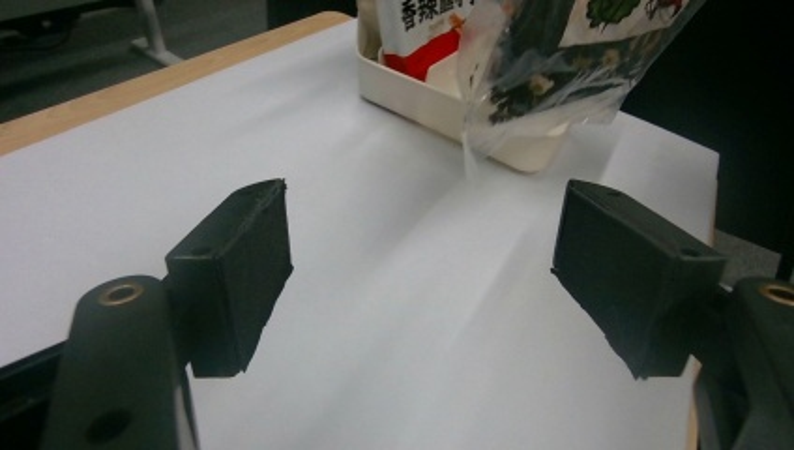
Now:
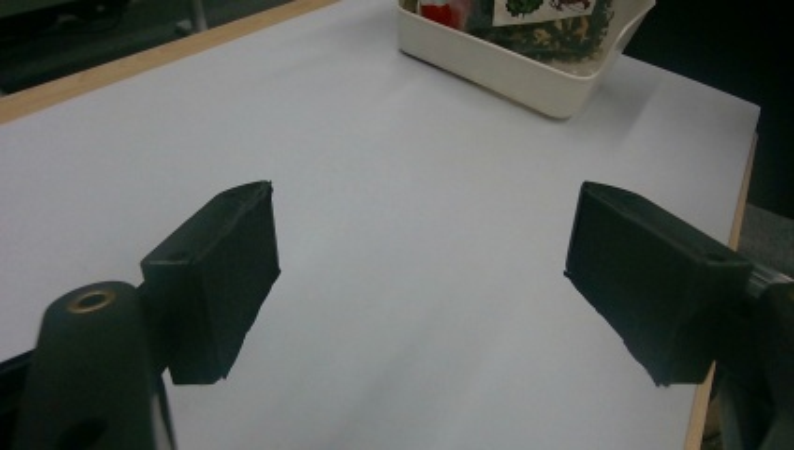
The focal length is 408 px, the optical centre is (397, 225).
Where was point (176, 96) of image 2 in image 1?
[113, 155]
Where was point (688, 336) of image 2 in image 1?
on the gripper
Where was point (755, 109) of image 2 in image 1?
[714, 156]
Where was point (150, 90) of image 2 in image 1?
[82, 148]
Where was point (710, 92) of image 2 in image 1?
[671, 138]
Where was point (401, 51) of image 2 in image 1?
[363, 98]
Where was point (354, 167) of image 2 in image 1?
[312, 238]
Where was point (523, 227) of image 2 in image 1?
[494, 303]
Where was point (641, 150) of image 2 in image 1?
hidden
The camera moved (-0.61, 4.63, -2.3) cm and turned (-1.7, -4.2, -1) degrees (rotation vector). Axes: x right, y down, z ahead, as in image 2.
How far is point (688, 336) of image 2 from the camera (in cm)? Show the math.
In image 1: it moves with the camera, so can't triangulate
Estimated depth ≈ 7.3 cm
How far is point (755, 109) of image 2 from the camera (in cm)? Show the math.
In image 1: (714, 156)
Lens distortion: small
With the camera's turn undone = (714, 156) rotated by (1.7, 4.2, 1) degrees = (768, 145)
Disparity in y = 145 - 109 = 36 px
Pixels from centre = 145 - 225 = -80 px
Depth = (focal length × move down - pixels from centre × move ahead) / disparity = (408 × 4.63 - (-80) × (-2.3)) / 36 = (1889.04 - 184) / 36 = 1705.04 / 36 = 47.4 cm
